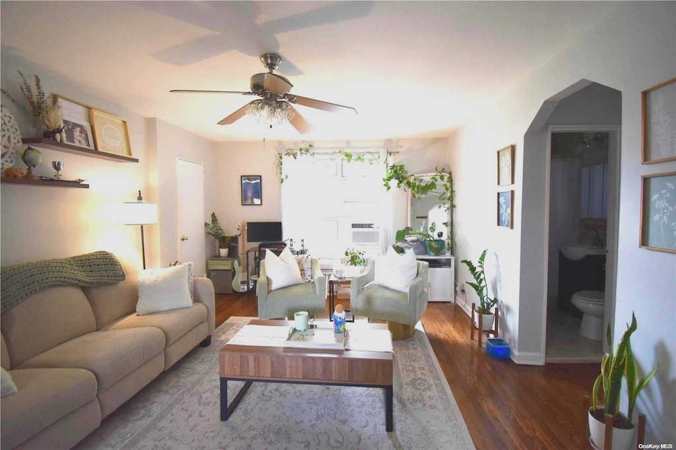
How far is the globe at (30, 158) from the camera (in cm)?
233.6
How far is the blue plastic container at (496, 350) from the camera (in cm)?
288.3
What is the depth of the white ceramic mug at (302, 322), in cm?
246.7
